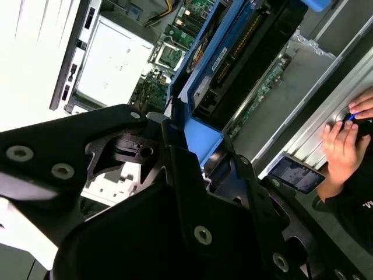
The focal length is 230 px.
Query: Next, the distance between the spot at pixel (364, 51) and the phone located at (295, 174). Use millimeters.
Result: 383 mm.
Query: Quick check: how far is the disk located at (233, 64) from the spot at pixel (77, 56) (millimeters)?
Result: 266 mm.
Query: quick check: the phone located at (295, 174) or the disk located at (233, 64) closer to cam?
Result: The disk.
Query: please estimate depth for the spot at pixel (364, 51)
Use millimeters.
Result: 312 mm.
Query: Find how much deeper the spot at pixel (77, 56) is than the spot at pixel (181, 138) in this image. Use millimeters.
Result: 203 mm.
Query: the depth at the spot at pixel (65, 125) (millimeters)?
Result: 81 mm.
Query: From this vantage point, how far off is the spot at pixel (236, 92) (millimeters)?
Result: 129 mm.
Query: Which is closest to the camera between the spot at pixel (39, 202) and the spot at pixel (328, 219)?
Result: The spot at pixel (39, 202).
